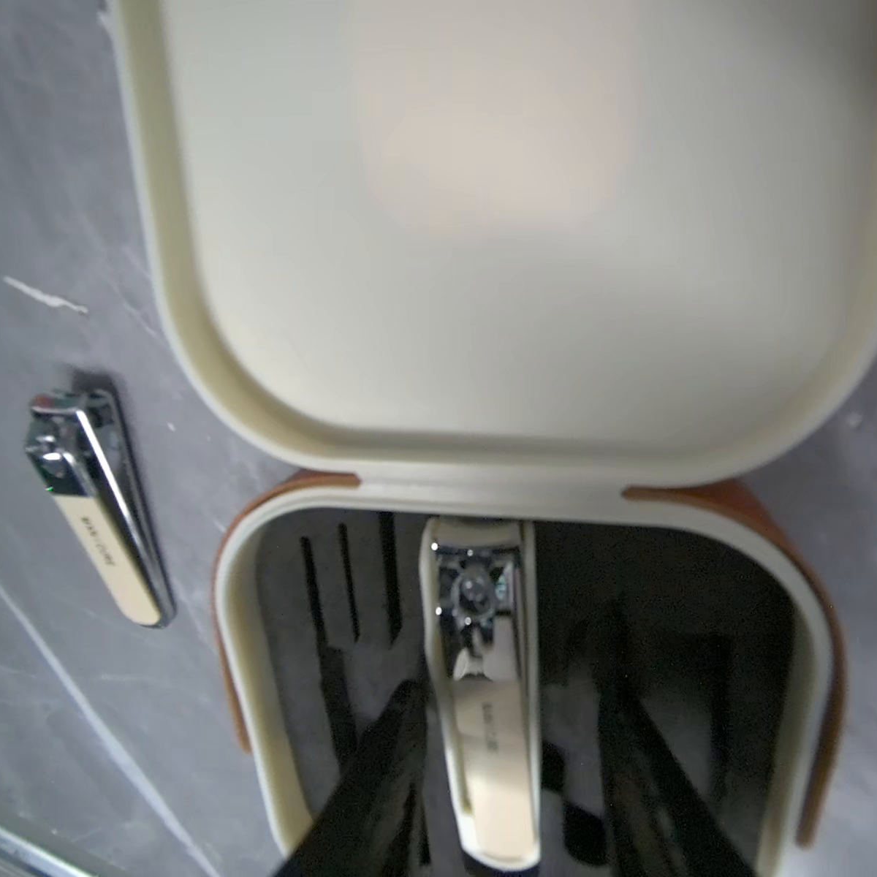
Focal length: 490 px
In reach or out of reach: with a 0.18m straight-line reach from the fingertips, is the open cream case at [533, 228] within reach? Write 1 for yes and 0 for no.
1
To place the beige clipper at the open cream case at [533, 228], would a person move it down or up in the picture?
up
